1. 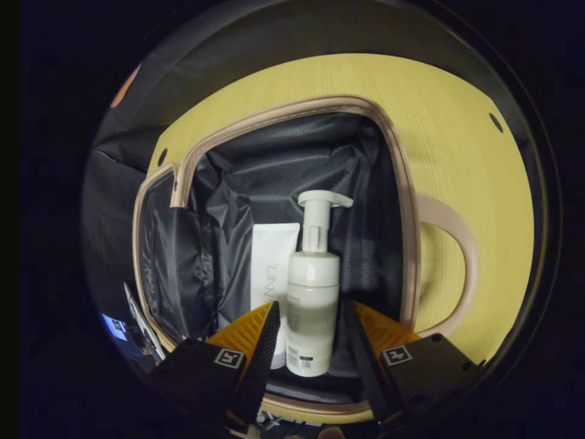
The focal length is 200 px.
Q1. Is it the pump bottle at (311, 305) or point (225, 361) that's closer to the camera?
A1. point (225, 361)

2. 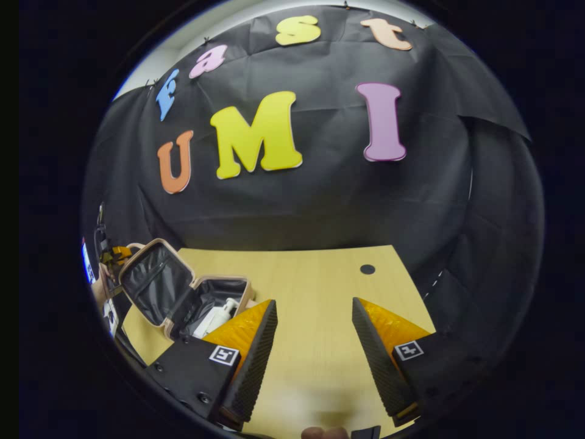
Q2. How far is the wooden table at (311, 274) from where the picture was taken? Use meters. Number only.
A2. 0.70

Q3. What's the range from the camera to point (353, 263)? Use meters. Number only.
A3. 0.73

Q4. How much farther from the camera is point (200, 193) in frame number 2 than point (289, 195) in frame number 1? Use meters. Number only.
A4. 0.68

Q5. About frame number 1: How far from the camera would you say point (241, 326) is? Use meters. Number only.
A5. 0.10

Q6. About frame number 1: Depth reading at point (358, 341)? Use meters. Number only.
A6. 0.08

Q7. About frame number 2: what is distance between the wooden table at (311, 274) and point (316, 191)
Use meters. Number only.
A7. 0.36

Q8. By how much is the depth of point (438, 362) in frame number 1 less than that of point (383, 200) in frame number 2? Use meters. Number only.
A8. 0.70

